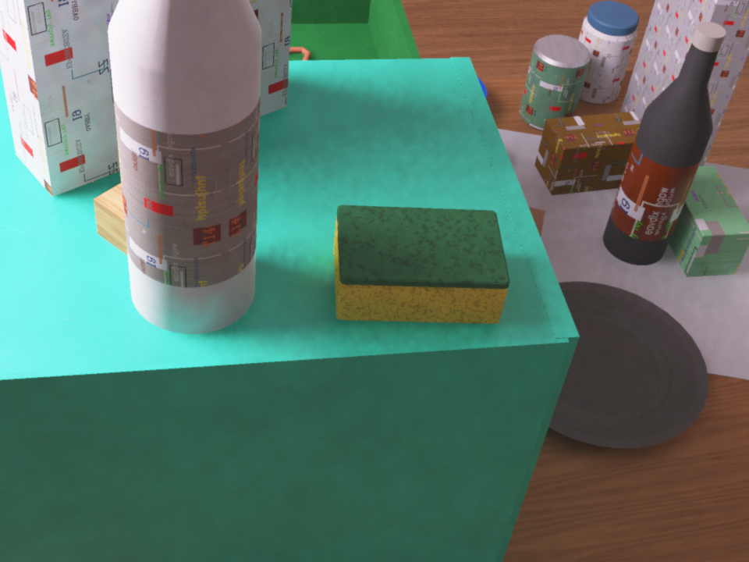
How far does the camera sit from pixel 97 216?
2.276 ft

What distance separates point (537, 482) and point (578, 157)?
452 millimetres

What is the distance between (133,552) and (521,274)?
33.3 cm

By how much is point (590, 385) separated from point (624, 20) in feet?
1.810

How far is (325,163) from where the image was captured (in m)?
0.779

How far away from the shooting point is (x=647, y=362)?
118.8 cm

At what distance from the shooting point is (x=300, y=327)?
66.6cm

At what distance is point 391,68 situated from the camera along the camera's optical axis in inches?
34.25

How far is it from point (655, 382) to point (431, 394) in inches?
21.43

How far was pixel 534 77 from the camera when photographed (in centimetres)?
142.8

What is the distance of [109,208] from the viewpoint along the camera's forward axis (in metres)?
0.681

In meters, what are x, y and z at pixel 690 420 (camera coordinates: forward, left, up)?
(1.122, -0.324, -0.143)

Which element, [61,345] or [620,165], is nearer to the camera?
[61,345]

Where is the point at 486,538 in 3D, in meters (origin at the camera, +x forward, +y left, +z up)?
(0.836, -0.086, -0.196)

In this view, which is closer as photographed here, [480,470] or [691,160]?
[480,470]

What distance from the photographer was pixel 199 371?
64.0 centimetres

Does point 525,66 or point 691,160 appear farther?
point 525,66
